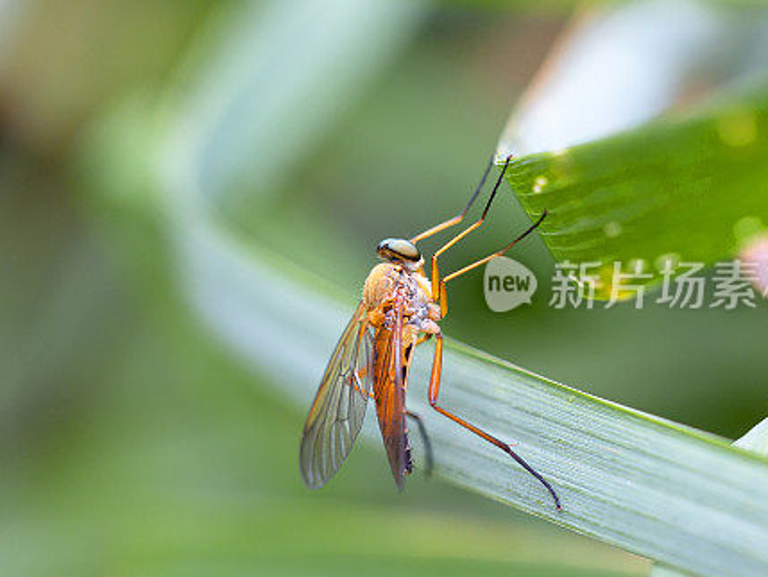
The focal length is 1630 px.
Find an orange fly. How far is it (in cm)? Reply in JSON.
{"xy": [389, 355], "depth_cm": 6.5}
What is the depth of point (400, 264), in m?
0.070
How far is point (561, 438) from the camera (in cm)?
5.1
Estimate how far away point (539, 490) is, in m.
0.051
